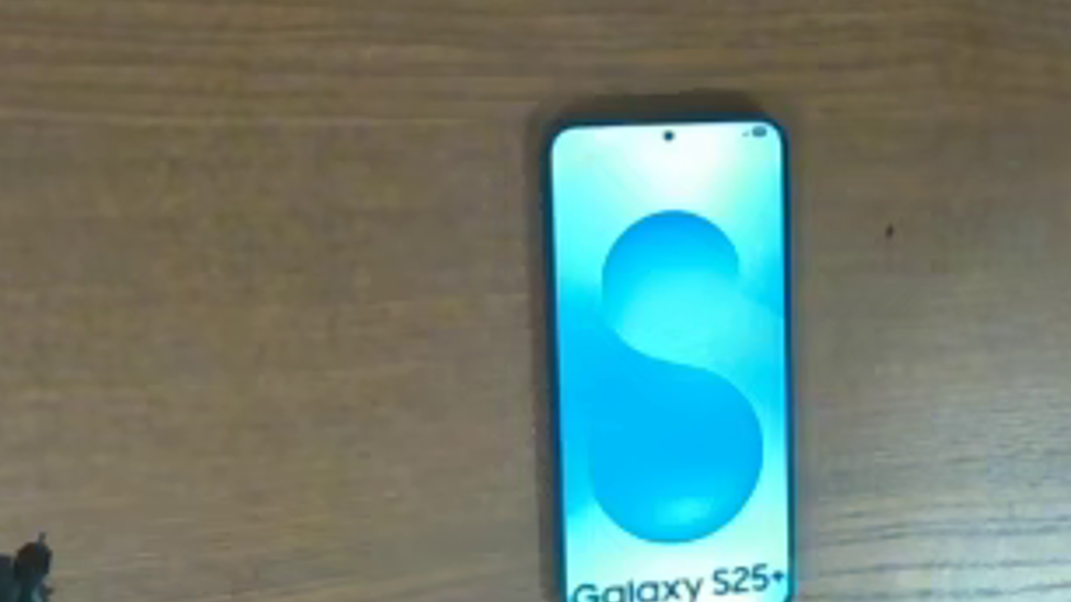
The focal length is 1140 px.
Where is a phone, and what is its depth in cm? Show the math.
Pixel: (670, 190)
Edges: (555, 380), (790, 374)
Apparent size = √((790 - 555)² + (380 - 374)²) = 235 px
Physical size ≈ 7.3 cm
Distance from the camera = focal length · physical size / apparent size = 1140 · 7.3 / 235 = 35.4 cm
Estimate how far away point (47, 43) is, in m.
0.310
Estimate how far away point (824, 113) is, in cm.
36.1
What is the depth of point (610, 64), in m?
0.345
